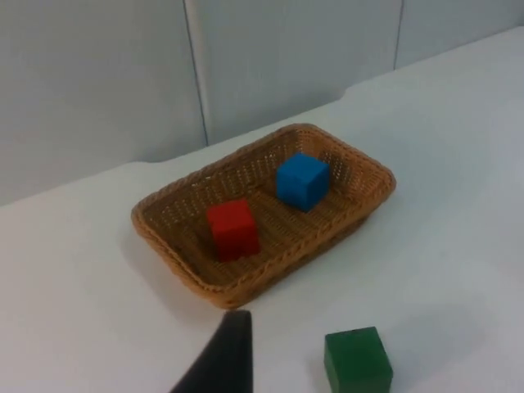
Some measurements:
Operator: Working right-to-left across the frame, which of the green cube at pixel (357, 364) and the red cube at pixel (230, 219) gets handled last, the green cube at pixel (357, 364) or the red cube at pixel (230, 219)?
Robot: the red cube
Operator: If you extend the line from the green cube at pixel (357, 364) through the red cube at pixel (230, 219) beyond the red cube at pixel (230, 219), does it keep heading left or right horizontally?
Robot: left
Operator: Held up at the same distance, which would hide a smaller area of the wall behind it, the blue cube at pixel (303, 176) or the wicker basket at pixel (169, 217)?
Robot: the blue cube
